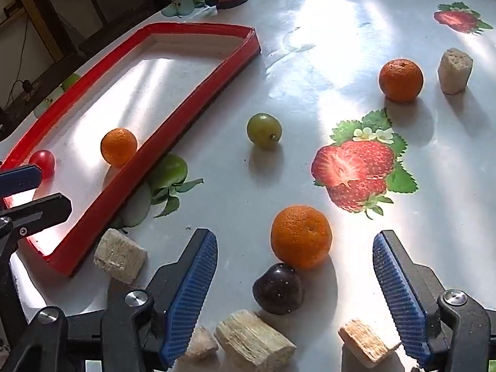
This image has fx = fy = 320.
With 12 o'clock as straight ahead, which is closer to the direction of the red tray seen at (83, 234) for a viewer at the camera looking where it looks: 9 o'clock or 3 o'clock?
9 o'clock
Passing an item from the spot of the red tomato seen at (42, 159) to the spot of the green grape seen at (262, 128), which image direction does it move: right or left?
right
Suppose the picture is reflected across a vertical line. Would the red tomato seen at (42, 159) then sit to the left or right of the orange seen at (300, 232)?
right
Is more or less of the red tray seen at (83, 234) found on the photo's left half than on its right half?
more
